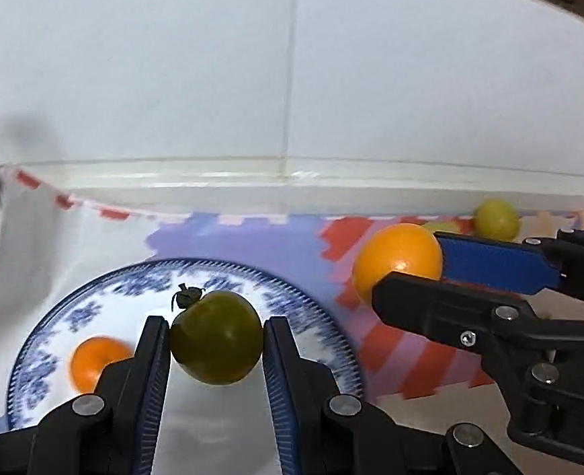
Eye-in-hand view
<question>Is the surface at <492, 416> out past 5 inches from the camera? Return a boolean.</question>
<answer>True</answer>
<question>Judge whether the surface at <437, 5> lies more than 27 inches away from the camera. Return a boolean.</question>
<answer>False</answer>
<question>Please estimate how far the surface at <530, 11> lies from the surface at <492, 416>. Give it in inches. Answer in a sentence.</question>
<answer>Measured point to point, the surface at <530, 11> and the surface at <492, 416> are 13.7 inches apart.</answer>
<question>quick check: the surface at <530, 11> or the surface at <47, 18> closer to cam? Answer in a sentence.</question>
<answer>Of the surface at <530, 11> and the surface at <47, 18>, the shallower in depth is the surface at <47, 18>.</answer>
<question>Determine the distance from the surface at <178, 228> to the surface at <47, 18>. Give it in inches. Answer in a sentence.</question>
<answer>Between the surface at <178, 228> and the surface at <47, 18>, the distance is 8.4 inches.</answer>
